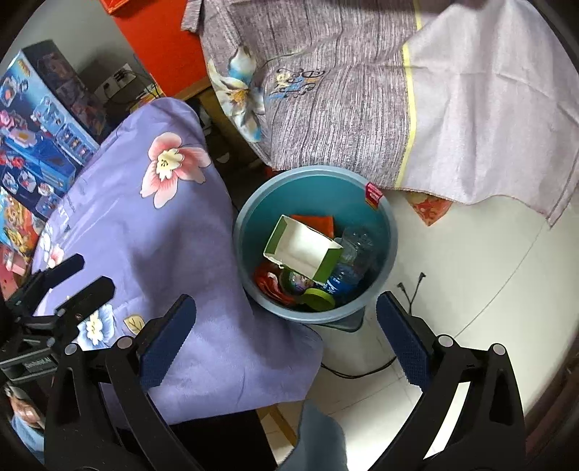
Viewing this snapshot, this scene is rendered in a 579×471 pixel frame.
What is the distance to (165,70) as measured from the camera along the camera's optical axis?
42.6cm

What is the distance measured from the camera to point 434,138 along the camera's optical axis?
296 millimetres

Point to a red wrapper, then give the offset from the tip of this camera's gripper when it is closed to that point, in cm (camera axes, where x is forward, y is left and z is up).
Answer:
[268, 283], offset (17.6, 2.6, -3.4)

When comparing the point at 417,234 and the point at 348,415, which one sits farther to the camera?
the point at 417,234

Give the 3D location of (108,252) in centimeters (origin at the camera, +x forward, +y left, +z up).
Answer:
(30.9, 32.3, -3.5)

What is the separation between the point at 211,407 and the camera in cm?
18.8

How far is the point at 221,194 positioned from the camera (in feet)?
1.14

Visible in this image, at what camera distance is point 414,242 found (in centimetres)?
67.1

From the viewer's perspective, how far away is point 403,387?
49.2 cm

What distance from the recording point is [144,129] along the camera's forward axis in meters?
0.40

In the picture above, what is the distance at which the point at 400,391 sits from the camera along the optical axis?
1.606 ft

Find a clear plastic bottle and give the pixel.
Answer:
[353,250]

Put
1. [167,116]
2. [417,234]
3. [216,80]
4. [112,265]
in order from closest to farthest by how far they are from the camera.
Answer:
[112,265], [167,116], [216,80], [417,234]

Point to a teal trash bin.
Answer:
(311,174)

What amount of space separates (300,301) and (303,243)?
0.308 ft

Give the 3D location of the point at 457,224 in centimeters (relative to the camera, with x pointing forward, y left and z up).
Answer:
(64.7, -63.3, 3.1)

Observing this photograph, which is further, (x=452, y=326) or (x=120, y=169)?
(x=452, y=326)

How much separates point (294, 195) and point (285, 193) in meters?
0.02

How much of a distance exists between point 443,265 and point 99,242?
949 mm

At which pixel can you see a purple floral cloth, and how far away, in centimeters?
(145, 236), 28.9 centimeters

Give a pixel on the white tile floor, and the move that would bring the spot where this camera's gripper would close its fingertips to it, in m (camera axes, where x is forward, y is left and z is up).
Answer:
(470, 272), offset (0.436, -0.638, -0.100)

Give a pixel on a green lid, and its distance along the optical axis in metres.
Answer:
[318,299], 0.335 metres

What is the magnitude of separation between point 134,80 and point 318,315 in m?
1.06
